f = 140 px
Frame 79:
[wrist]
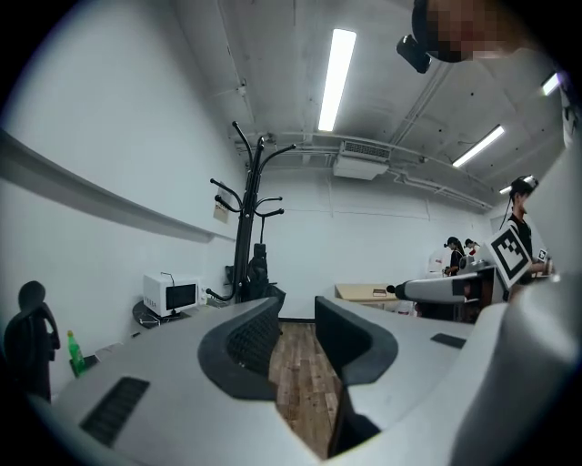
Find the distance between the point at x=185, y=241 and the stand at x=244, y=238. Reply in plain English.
It's about 138 cm.
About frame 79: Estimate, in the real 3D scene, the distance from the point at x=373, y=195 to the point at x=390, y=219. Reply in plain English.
That's roughly 66 cm.
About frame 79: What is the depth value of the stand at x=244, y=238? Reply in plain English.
About 48 cm.
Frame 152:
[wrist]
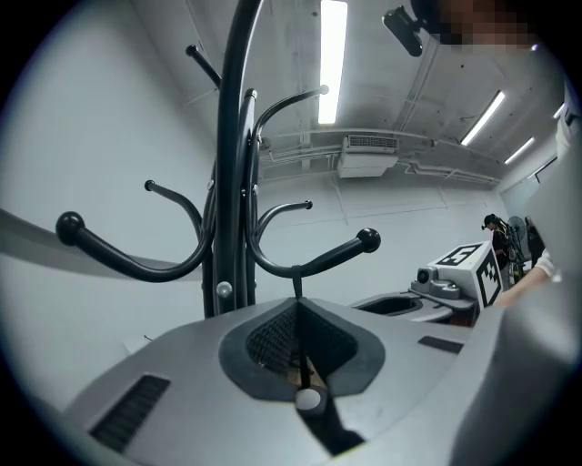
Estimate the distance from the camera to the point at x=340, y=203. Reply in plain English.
I'd say 236 cm.
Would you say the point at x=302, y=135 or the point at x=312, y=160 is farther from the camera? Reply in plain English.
the point at x=312, y=160
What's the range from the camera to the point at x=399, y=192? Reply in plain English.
Approximately 233 cm.
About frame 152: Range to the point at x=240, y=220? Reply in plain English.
Depth: 13 cm.
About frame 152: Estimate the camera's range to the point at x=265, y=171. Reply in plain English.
I'd say 252 cm.
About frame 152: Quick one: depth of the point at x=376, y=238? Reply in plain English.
Approximately 11 cm.
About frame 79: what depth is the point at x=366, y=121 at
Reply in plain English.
The point at x=366, y=121 sits about 183 cm away.
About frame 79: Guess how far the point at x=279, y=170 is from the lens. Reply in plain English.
Roughly 283 cm.
